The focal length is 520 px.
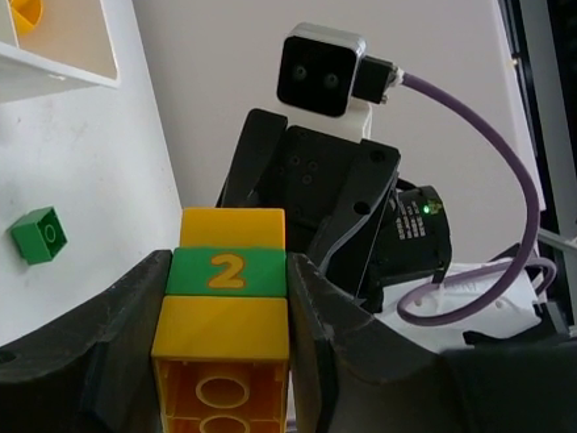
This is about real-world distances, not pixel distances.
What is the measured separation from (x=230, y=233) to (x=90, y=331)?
0.071 m

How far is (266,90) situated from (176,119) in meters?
0.153

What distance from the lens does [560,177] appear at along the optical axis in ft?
11.746

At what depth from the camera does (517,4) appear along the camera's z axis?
11.268 ft

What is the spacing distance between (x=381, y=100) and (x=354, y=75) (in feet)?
0.075

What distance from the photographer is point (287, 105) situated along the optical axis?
29.2 cm

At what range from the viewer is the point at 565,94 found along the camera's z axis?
350.0 centimetres

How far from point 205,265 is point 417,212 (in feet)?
0.715

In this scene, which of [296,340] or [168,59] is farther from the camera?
[168,59]

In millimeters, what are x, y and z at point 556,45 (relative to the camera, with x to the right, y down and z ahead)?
(1766, -1129, 3455)

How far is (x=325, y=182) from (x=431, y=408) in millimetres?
227

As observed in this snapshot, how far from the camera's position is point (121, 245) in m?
0.541

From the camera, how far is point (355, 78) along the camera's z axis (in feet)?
0.917

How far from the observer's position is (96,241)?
485mm

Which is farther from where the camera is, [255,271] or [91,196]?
[91,196]

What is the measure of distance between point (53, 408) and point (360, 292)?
32.2cm

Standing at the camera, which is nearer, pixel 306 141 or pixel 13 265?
pixel 306 141

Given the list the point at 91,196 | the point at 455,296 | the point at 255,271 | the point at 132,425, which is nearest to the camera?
the point at 132,425

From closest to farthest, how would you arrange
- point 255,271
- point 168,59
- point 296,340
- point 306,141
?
point 296,340, point 255,271, point 306,141, point 168,59

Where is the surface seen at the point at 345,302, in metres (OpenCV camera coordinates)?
(0.011, 0.017, 0.105)

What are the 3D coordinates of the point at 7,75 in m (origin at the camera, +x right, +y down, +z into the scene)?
(-0.154, -0.077, 0.270)

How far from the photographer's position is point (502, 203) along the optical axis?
83.9 centimetres

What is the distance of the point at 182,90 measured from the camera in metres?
0.821
